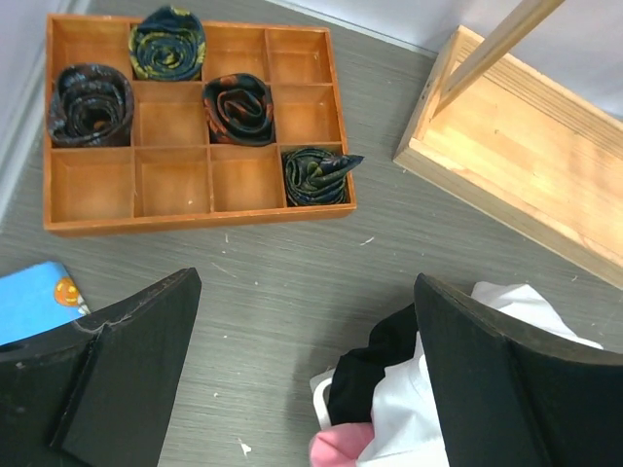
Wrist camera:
Input: Could you tell me how far apart pixel (x=116, y=453) and pixel (x=546, y=407) really are in cm? A rough figure will do. Reply in plain English.
Output: I get 9 cm.
Input: Please determine whether pixel (x=116, y=453) is closer to the camera than pixel (x=550, y=54). True or false?
Output: true
Input: how far is it pixel (x=87, y=201) to pixel (x=332, y=359)
Answer in cm. A rough figure will do. Reply in plain English.
Output: I get 35 cm.
